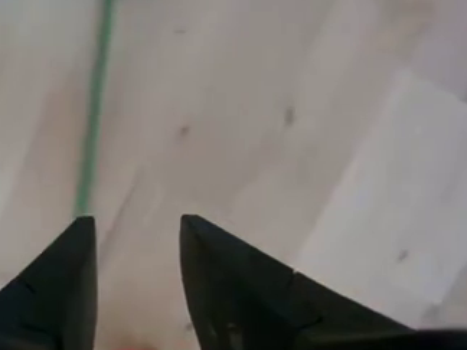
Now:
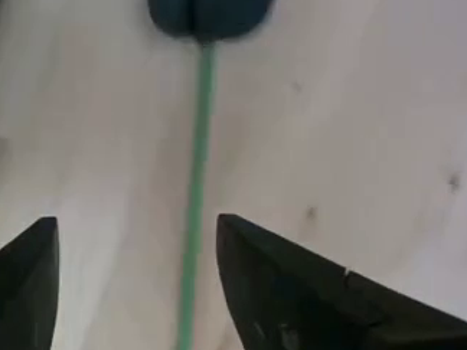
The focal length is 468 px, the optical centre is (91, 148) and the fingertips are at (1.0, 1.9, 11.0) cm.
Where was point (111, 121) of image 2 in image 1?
[33, 43]
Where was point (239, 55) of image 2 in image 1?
out of view
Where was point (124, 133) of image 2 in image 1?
[42, 54]
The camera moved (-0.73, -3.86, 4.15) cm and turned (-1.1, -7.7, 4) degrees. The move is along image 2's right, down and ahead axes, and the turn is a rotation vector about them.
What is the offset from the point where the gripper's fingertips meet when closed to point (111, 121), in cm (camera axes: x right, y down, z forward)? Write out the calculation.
Match in image 1: (33, 43)
Lens distortion: small
Corrected for the turn = (33, 43) rotated by (1.1, 7.7, -4) degrees = (89, 37)
Shift in y = 37 - 121 = -84 px
Pixels from centre = 37 - 148 = -111 px
Depth = (focal length * move down - pixels from centre * move ahead) / shift = (468 * (-3.86) - (-111) * 4.15) / (-84) = (-1806.48 - (-460.65)) / (-84) = -1345.83 / (-84) = 16.0 cm
Right of the camera = (x - centre x) * depth / focal length = (111 - 91) * 16.0 / 468 = 0.7 cm
Down from the camera = (y - centre y) * depth / focal length = (121 - 148) * 16.0 / 468 = -0.9 cm
From the fingertips = (right, down, depth) - fingertips = (0.7, -0.9, 16.0) - (1.0, 1.9, 11.0) = (-0.3, -2.8, 5.0) cm
If I closed now, would that point be between the fingertips? no
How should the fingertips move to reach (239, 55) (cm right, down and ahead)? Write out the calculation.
Match in image 1: out of view, so can't triangulate
Depth by eye: about 15.0 cm
Right of the camera = (x - centre x) * depth / focal length = (239 - 91) * 15.0 / 468 = 4.7 cm
Down from the camera = (y - centre y) * depth / focal length = (55 - 148) * 15.0 / 468 = -3.0 cm
From the fingertips = (right, down, depth) - fingertips = (4.7, -3.0, 15.0) - (1.0, 1.9, 11.0) = (3.7, -4.9, 4.0) cm
If I closed now, would that point be between the fingertips? no
